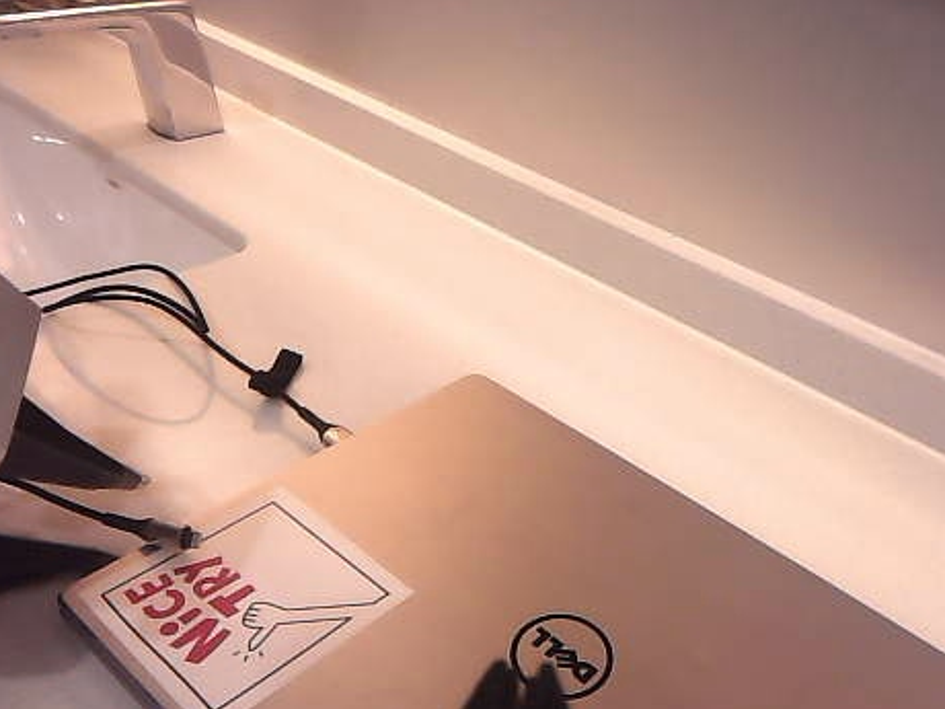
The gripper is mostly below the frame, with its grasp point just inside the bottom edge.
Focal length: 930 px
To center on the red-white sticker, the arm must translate left.
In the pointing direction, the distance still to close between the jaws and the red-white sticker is 18.5 centimeters.
